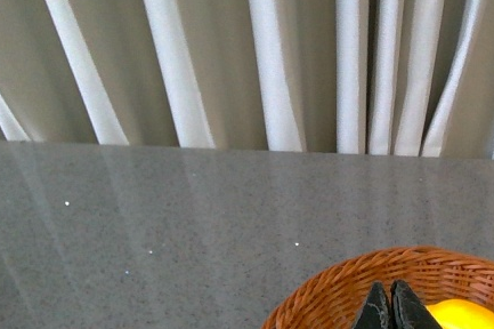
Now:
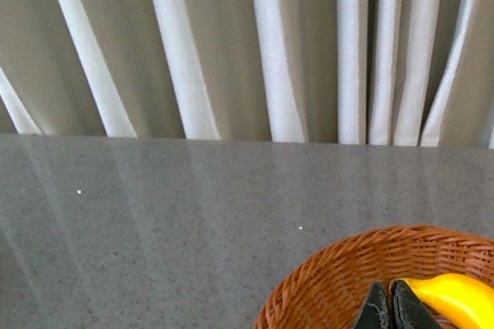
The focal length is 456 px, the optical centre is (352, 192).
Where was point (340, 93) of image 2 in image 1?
[339, 101]
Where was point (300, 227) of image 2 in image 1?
[296, 244]
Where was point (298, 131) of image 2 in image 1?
[295, 140]
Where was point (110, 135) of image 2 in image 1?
[101, 142]
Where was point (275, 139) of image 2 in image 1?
[271, 148]
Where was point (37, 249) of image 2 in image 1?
[20, 266]
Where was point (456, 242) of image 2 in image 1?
[461, 266]
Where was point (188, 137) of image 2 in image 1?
[182, 145]
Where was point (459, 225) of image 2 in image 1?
[462, 242]
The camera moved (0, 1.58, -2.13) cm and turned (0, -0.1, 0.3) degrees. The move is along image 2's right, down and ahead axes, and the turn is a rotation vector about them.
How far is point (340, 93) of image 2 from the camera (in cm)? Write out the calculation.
Same point in image 1: (339, 101)
Lens distortion: small
Without the rotation = (339, 101) rotated by (0, 0.1, -0.3) degrees = (339, 101)
Shift in y = 101 - 93 = 8 px, too small to triangulate
Depth by eye ≈ 62.8 cm
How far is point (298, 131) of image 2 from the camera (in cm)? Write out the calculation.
Same point in image 1: (295, 140)
Lens distortion: small
Without the rotation = (295, 140) rotated by (0, 0.1, -0.3) degrees = (296, 140)
Shift in y = 140 - 131 = 9 px, too small to triangulate
Depth by eye ≈ 66.0 cm
